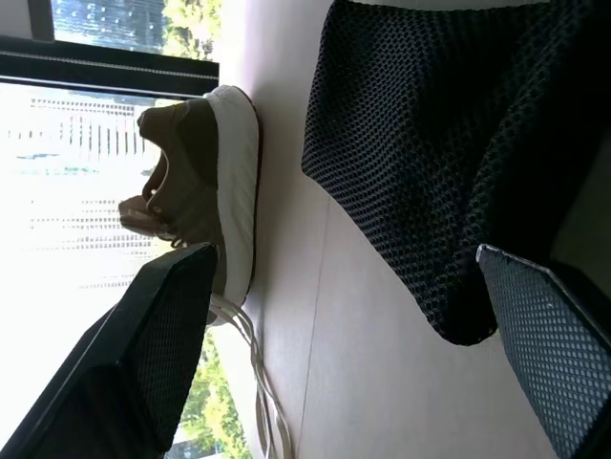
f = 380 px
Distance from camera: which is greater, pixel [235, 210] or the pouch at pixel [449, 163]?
pixel [235, 210]
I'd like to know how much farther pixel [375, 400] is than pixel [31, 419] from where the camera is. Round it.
13 centimetres
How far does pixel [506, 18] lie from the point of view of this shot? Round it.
10 centimetres
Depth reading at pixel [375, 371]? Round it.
18 centimetres
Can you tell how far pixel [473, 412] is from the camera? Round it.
12 centimetres
